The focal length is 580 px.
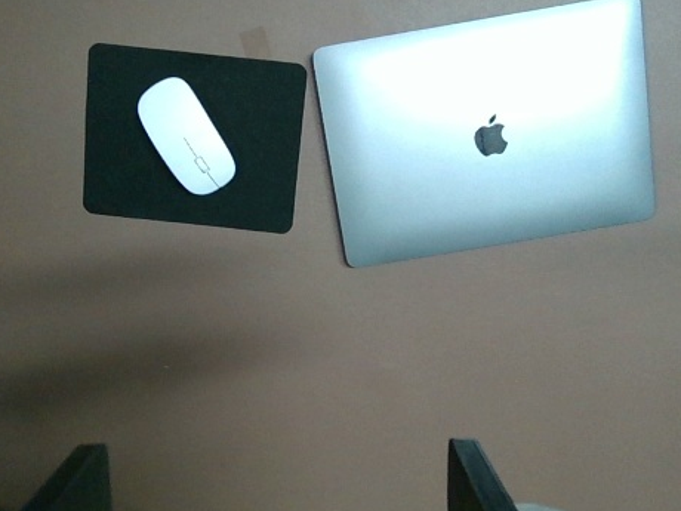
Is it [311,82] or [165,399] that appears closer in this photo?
[311,82]

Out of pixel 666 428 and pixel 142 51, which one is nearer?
pixel 142 51

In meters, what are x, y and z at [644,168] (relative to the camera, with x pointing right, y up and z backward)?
(0.291, 0.084, -0.555)

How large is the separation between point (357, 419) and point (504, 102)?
0.35 meters

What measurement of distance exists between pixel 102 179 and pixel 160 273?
0.11 m

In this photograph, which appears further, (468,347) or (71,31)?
(468,347)

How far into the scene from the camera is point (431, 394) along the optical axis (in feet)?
1.98

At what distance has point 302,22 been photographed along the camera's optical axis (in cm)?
52.3

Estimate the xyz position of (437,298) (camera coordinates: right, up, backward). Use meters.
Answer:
(0.097, -0.043, -0.582)

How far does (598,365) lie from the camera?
0.60m

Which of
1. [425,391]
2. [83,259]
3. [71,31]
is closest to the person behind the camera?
[71,31]

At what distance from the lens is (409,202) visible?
0.55 m

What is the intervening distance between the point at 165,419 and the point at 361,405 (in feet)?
0.68

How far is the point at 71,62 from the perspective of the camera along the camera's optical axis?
0.52 meters

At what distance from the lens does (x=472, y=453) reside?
141 millimetres

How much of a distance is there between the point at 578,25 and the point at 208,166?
365 mm

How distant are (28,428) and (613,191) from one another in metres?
0.65

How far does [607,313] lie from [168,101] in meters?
0.48

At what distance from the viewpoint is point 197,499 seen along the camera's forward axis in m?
0.62

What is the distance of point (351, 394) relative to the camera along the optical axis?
0.60m

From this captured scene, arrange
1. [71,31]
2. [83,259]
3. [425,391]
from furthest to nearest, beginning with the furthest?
[425,391], [83,259], [71,31]

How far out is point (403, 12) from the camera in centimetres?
52.3

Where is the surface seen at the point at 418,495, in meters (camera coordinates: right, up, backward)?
(0.083, -0.258, -0.627)
